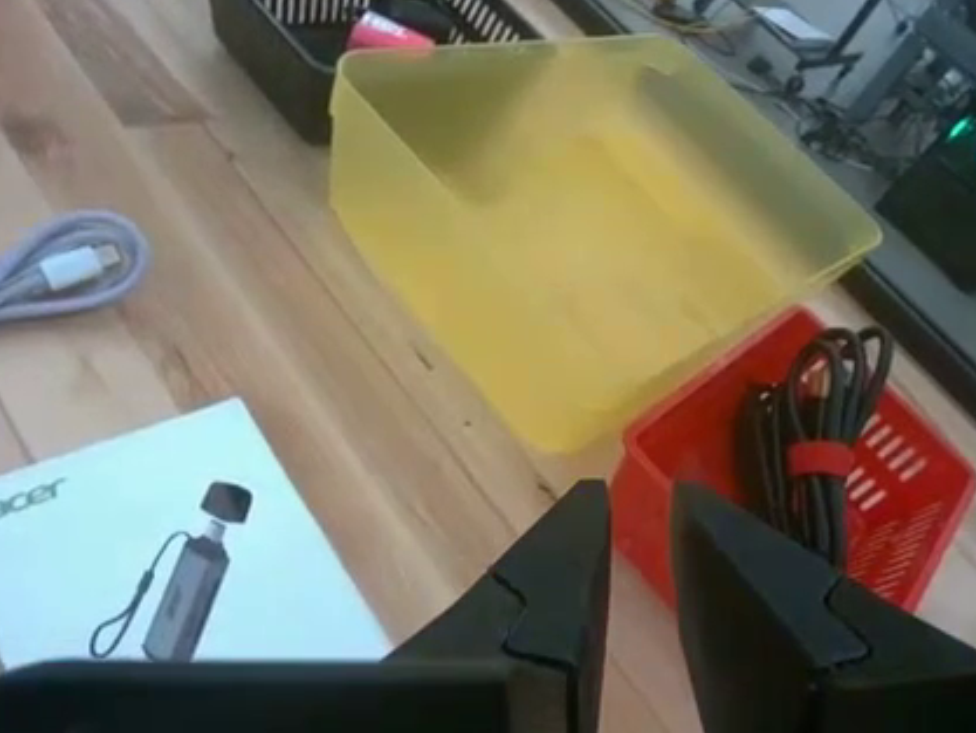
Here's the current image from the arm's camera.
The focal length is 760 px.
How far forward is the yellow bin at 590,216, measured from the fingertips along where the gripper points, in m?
0.342 m.
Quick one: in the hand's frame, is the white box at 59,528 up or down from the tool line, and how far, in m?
0.055 m down.
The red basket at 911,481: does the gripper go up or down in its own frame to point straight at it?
Down.
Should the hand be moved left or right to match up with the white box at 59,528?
Left.
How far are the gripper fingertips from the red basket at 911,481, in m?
0.285 m.
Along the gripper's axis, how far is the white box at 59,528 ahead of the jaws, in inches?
3.2 in.
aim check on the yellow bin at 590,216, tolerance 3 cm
Yes.
